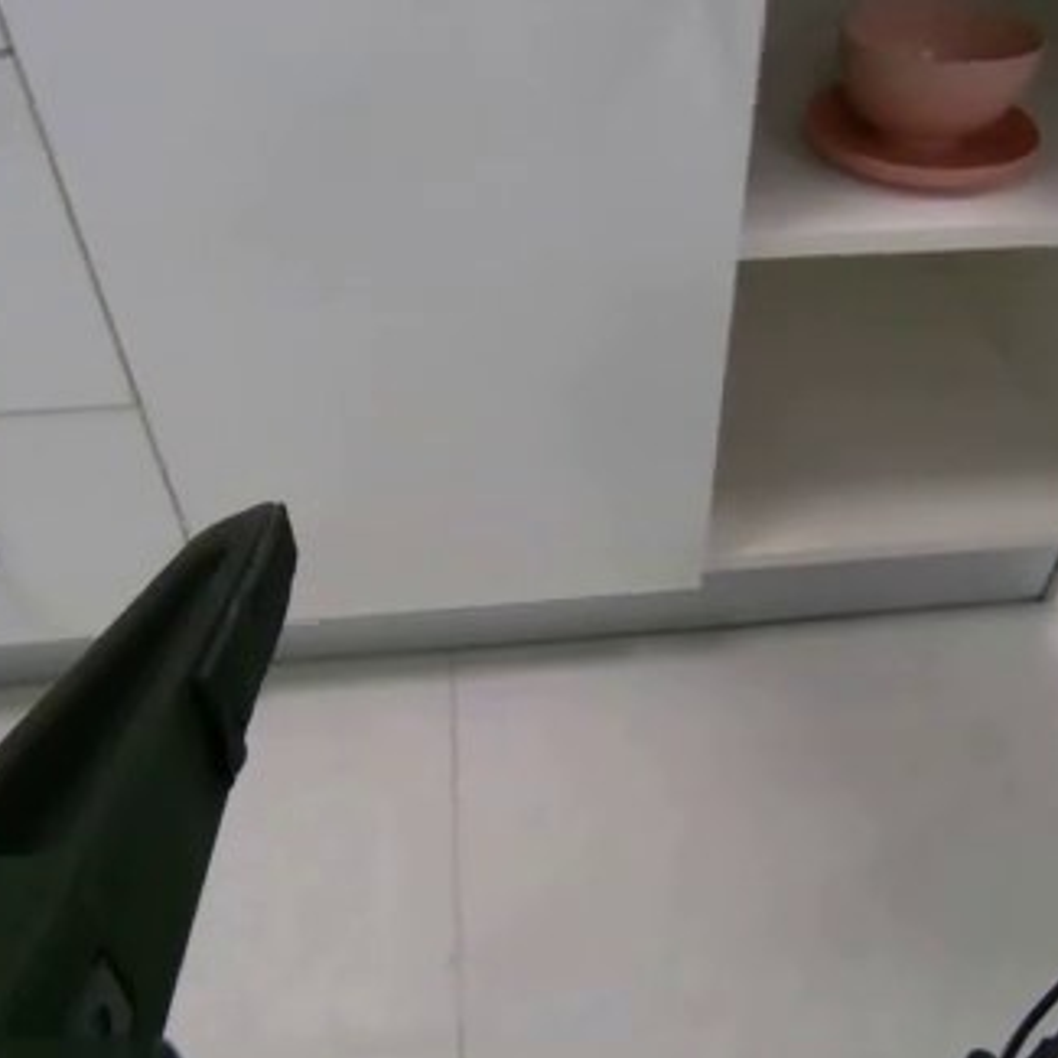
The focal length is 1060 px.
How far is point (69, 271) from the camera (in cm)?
60.0
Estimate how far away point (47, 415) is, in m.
0.663
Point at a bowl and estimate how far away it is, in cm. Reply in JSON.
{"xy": [961, 86], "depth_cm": 70.2}
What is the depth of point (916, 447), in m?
0.948
